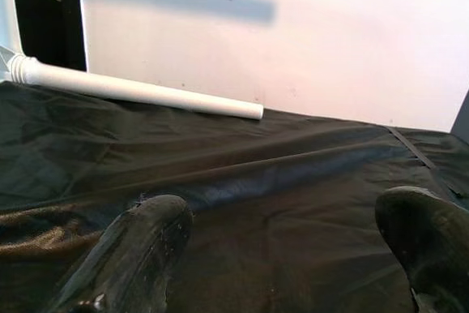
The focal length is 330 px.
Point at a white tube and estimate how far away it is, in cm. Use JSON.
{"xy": [27, 71], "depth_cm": 50.5}
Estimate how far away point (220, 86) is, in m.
0.699
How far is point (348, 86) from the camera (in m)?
0.707
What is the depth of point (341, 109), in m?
0.723
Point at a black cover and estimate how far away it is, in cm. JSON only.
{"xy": [288, 282], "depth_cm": 20.5}
